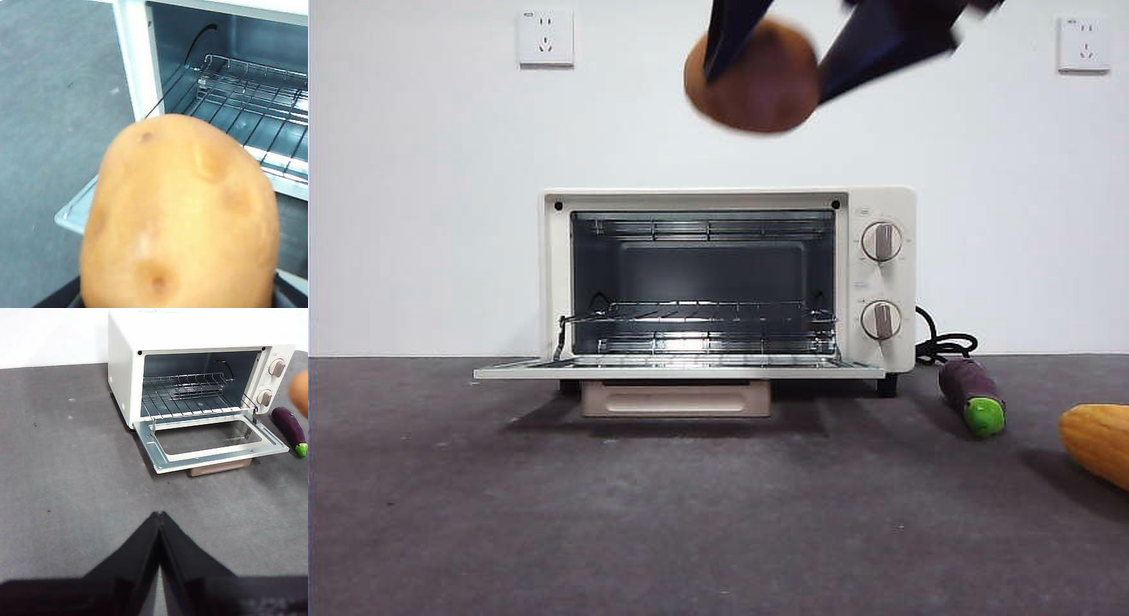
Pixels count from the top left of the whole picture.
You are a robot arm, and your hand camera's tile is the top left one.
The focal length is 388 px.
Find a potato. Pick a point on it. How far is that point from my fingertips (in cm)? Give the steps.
Where the fingertips would meet: at (184, 281), depth ≈ 13.4 cm
Potato: at (183, 255), depth ≈ 8.9 cm
Forward = object depth − fingertip depth = 8.9 − 13.4 = -4.5 cm
Right of the fingertips ≈ 0.0 cm
Down from the fingertips ≈ -1.4 cm
Distance = √(forward² + right² + down²) = √((-4.5)² + 0.0² + (-1.4)²) = 4.7 cm
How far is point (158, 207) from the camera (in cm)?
9.2
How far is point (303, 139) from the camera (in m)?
0.454
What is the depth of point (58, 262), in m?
0.395
